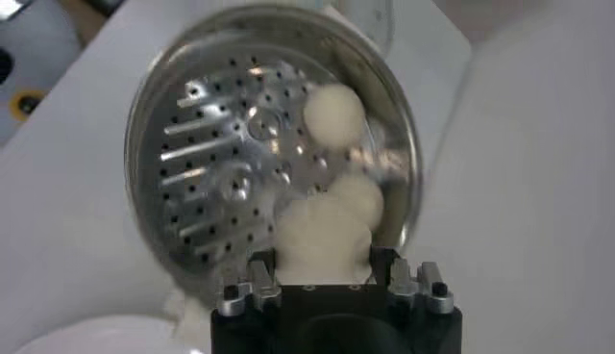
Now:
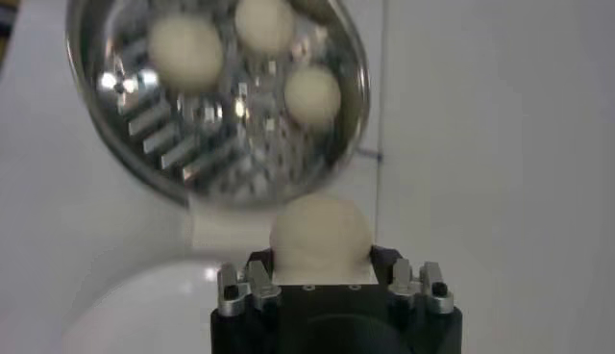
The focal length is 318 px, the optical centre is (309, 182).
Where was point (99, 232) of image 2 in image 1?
[87, 255]
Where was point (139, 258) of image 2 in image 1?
[115, 295]
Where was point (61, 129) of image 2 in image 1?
[97, 139]
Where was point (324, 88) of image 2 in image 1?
[368, 203]
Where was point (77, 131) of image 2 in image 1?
[111, 146]
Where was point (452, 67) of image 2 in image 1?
[498, 212]
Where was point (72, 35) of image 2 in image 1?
[144, 91]
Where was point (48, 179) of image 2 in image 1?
[62, 184]
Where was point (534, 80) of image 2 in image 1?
[586, 272]
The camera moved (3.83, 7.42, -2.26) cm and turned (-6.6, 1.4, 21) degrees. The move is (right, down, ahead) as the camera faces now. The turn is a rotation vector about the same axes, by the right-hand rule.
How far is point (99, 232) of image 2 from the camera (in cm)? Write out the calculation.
Same point in image 1: (87, 255)
Lens distortion: small
Without the rotation = (87, 255) rotated by (6.6, -1.4, -21) degrees = (117, 293)
Parallax in y = 293 - 232 = 61 px
Pixels from centre = 293 - 182 = 111 px
Depth = (focal length * move down - pixels from centre * move ahead) / parallax = (318 * 7.42 - 111 * (-2.26)) / 61 = (2359.56 - (-250.86)) / 61 = 2610.42 / 61 = 42.8 cm
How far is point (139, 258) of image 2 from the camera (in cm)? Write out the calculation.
Same point in image 1: (115, 295)
Lens distortion: small
Without the rotation = (115, 295) rotated by (6.6, -1.4, -21) degrees = (159, 318)
Parallax in y = 318 - 258 = 60 px
Pixels from centre = 318 - 182 = 136 px
Depth = (focal length * move down - pixels from centre * move ahead) / parallax = (318 * 7.42 - 136 * (-2.26)) / 60 = (2359.56 - (-307.36)) / 60 = 2666.92 / 60 = 44.4 cm
